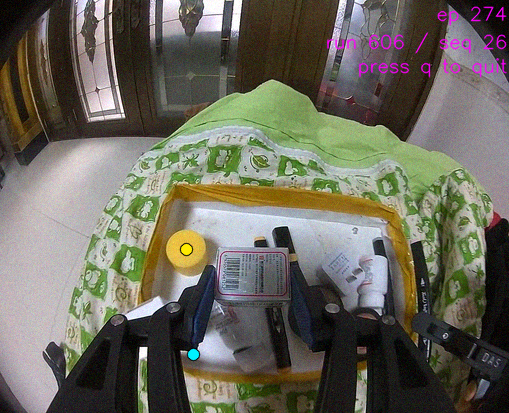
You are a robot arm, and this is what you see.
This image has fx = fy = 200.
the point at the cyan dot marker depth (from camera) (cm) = 15.0
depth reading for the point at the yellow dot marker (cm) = 17.9
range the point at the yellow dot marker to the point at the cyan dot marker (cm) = 10.6
